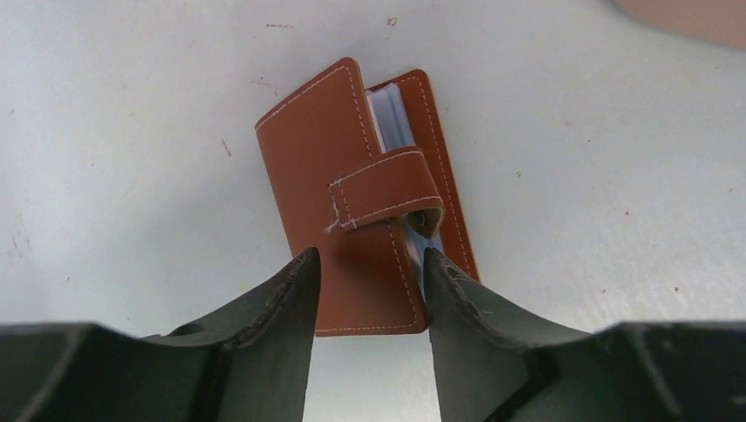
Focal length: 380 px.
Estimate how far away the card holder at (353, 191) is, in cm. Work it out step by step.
Real size ≈ 10.3 cm
Opposite edges: (331, 66), (400, 333)
Apparent size = sqrt((400 - 331)^2 + (333 - 66)^2) = 276 px
Distance from the camera = focal length * real size / apparent size = 380 * 10.3 / 276 = 14.2 cm
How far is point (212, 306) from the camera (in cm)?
21.0
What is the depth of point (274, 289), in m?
0.100
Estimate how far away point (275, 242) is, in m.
0.194
